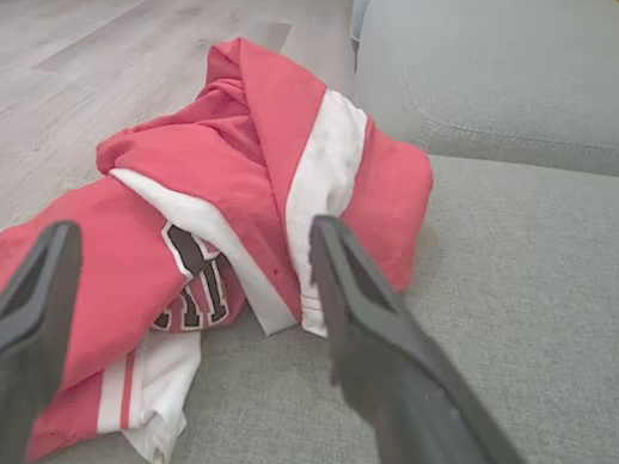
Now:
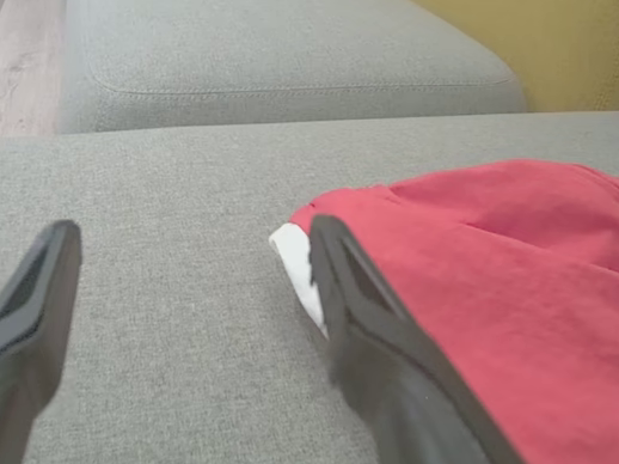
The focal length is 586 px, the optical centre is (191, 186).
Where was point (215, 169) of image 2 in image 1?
[574, 202]
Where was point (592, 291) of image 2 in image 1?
out of view
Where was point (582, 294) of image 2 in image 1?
out of view
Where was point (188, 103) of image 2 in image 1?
[512, 146]
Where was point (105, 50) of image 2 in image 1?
[429, 87]
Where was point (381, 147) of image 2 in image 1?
out of view
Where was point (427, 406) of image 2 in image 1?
on the gripper
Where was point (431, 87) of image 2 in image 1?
out of view
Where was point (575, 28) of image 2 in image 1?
out of view
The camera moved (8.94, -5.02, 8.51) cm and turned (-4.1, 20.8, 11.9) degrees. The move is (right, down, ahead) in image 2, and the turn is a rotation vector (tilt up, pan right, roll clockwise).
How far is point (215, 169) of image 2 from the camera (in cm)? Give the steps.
Match in image 1: (574, 202)
Lens distortion: too large to triangulate
Depth by eye ≈ 40.4 cm
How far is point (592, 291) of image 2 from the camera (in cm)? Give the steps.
Match in image 1: out of view, so can't triangulate
Depth by eye ≈ 23.6 cm
